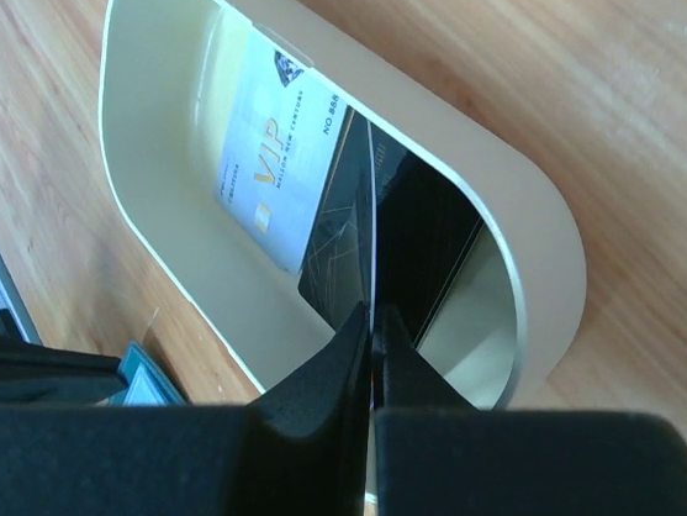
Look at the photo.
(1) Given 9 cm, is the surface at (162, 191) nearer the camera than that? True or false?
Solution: False.
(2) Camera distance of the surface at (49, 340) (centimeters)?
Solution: 49.7 cm.
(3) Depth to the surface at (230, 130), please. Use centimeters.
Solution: 20.6 cm.
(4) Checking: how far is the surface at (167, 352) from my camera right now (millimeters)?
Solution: 327 mm.
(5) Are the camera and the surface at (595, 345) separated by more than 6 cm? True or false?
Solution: True.
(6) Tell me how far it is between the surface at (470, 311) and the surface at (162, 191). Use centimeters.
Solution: 13.3 cm.
